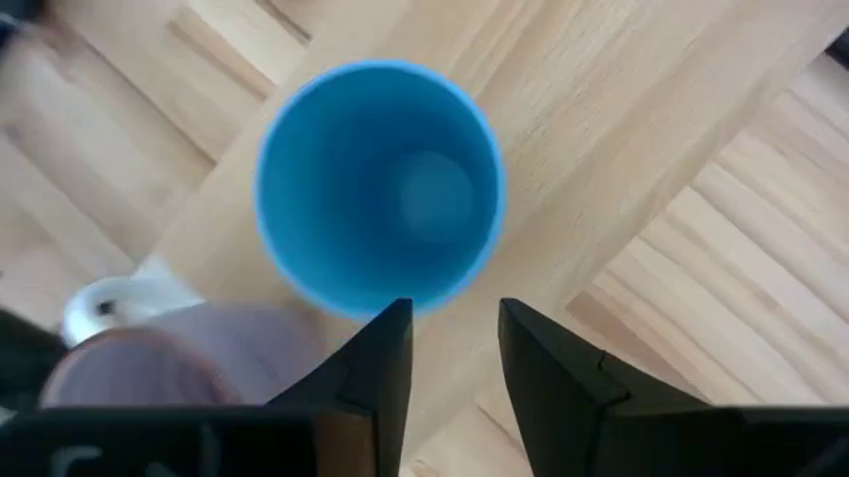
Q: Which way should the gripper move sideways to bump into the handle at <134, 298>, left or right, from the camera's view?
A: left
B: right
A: A
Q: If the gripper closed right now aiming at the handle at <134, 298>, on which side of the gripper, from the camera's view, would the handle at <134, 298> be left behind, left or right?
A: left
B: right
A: A
